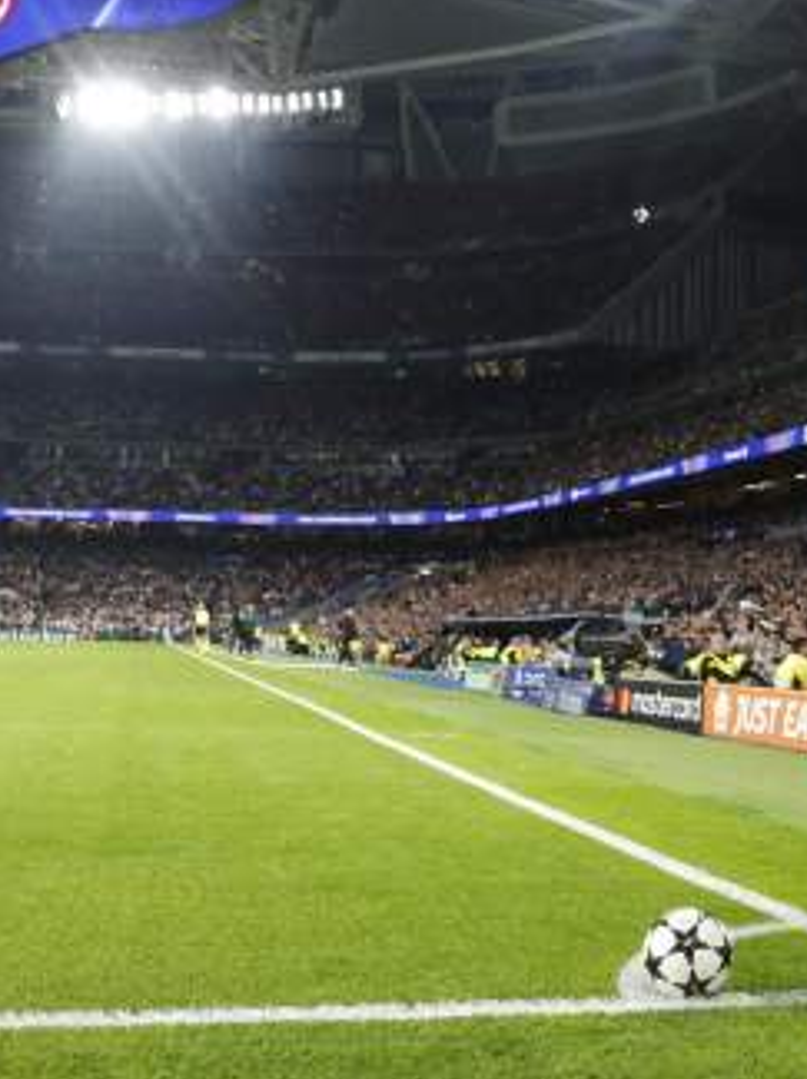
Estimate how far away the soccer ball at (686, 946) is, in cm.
435.5
